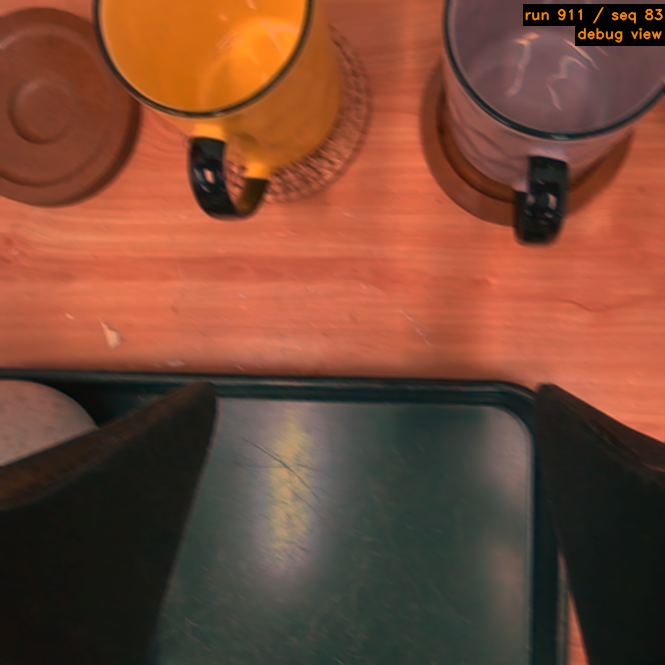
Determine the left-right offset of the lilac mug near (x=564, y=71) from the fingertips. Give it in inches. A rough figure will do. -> right by 4 in
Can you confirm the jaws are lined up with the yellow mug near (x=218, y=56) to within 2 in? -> no
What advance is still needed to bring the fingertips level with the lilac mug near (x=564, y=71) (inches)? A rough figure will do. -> ~7 in
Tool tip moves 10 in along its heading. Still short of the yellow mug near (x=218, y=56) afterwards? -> no
